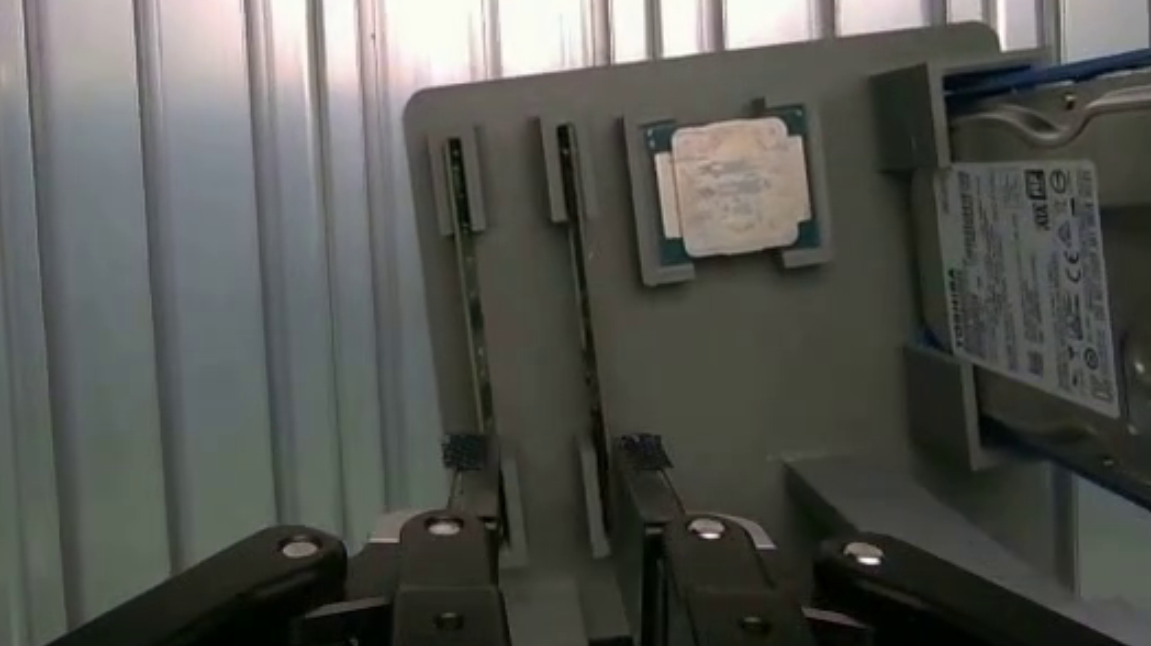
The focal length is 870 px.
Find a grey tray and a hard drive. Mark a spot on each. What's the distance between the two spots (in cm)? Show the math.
Grey tray: at (743, 387), depth ≈ 29.9 cm
Hard drive: at (1029, 288), depth ≈ 23.0 cm
Gap across the image ≈ 7.0 cm
Depth gap = 29.9 - 23.0 = 6.9 cm
Total distance = sqrt(gap across the image^2 + depth gap^2) = sqrt(7.0^2 + 6.9^2) = 9.8 cm
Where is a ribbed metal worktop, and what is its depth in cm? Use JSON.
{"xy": [108, 280], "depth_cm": 30.7}
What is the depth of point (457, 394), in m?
0.301
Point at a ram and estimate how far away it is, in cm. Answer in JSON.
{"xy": [585, 319], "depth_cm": 28.6}
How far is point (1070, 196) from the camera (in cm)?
20.9
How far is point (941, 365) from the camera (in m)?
0.272
